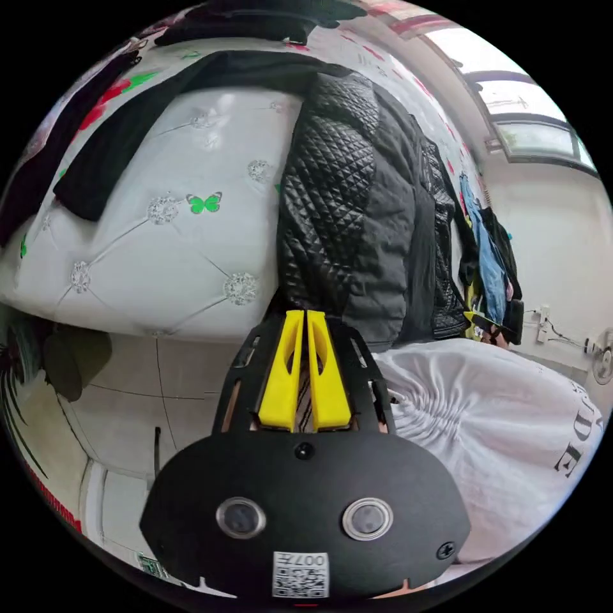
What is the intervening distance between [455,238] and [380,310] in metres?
0.539

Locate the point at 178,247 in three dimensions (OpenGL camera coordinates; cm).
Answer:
(-13.4, 6.6, -14.7)

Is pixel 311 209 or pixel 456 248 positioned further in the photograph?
pixel 456 248

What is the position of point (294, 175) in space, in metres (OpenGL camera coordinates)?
(-0.018, 0.161, -0.177)

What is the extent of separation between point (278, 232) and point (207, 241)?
0.261 ft

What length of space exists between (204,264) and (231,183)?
0.324 feet

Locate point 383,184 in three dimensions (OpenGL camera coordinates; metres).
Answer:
(0.123, 0.213, -0.242)

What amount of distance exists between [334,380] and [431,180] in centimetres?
59.5

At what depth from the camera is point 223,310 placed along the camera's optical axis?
0.600 ft

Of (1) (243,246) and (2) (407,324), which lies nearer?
(1) (243,246)

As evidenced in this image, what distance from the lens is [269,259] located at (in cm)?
19.9

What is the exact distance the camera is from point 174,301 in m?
0.154

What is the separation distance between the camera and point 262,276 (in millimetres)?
197

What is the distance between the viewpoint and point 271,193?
0.187 metres

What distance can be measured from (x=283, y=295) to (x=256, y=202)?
11.6 cm

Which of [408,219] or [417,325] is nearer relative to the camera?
[408,219]

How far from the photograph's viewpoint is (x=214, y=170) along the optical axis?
14.9cm

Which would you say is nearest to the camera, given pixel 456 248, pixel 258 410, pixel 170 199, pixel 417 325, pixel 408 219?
pixel 258 410

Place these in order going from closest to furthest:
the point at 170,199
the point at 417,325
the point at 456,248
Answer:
the point at 170,199
the point at 417,325
the point at 456,248

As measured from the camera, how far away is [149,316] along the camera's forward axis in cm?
14.3

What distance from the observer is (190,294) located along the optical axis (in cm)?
16.1

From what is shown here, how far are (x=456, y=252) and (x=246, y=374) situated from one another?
0.741m

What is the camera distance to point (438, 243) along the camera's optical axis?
36.9cm
